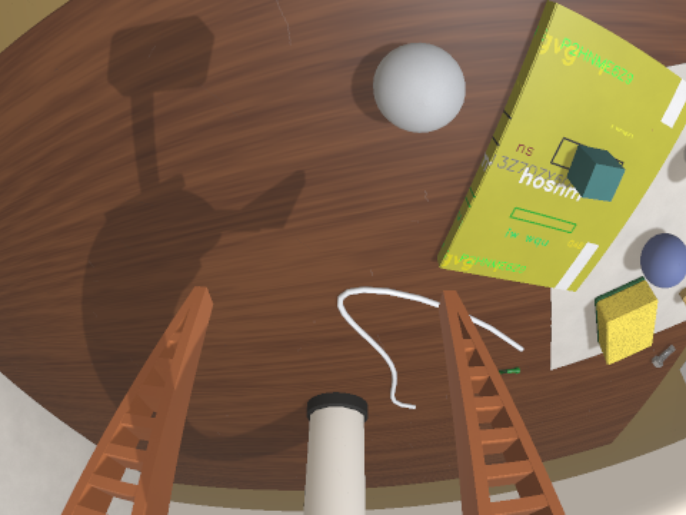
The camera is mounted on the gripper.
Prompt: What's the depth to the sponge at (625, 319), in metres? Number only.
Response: 0.358

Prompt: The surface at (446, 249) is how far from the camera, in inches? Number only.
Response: 13.2

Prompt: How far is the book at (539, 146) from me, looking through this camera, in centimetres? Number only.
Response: 26.0

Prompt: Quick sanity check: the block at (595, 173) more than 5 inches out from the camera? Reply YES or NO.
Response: YES.

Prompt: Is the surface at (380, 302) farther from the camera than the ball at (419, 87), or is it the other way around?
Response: surface at (380, 302)

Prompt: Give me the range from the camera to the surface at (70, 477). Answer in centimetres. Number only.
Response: 69.8

